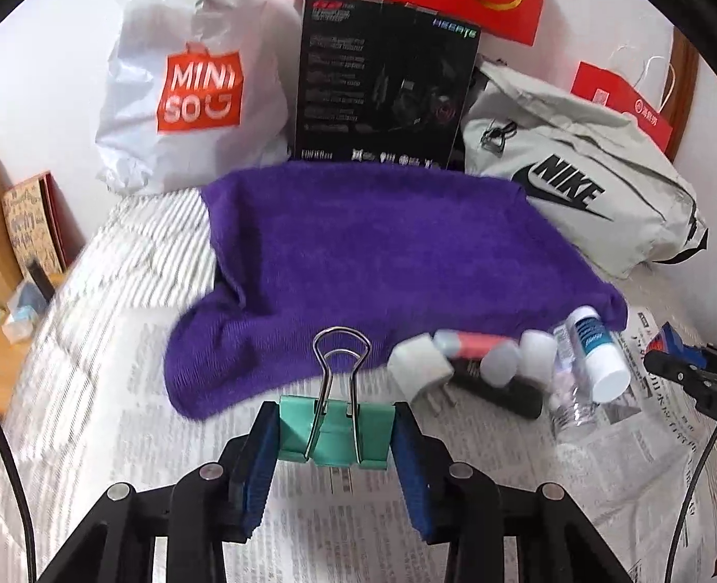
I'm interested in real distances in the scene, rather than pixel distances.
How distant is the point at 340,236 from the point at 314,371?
0.133 meters

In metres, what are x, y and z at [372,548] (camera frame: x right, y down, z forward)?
(0.009, 0.116, 0.112)

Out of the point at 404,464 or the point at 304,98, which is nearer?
the point at 404,464

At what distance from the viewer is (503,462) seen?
152 mm

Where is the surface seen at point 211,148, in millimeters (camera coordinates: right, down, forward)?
(-147, -153, 282)

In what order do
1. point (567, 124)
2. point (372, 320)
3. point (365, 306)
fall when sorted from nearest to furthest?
point (372, 320)
point (365, 306)
point (567, 124)

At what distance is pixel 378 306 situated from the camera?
219 millimetres

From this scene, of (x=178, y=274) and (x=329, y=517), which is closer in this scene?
(x=329, y=517)

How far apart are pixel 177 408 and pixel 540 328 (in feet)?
0.816

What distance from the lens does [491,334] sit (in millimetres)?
202

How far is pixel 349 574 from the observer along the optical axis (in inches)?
3.95

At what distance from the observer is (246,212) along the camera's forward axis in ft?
0.853

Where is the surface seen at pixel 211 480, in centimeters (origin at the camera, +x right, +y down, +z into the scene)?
(-3.5, 4.5, 6.1)

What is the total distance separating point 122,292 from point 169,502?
0.214m

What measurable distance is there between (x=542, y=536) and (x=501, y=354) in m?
0.134

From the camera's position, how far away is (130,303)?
0.198m

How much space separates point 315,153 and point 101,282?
0.291 metres

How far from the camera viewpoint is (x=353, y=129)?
0.364m

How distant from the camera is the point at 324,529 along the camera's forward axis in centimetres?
11.7

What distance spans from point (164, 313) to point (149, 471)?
11.2cm

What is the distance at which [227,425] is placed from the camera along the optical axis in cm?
14.9

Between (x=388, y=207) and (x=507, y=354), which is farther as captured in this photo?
(x=388, y=207)

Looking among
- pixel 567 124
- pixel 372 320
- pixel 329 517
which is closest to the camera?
pixel 329 517
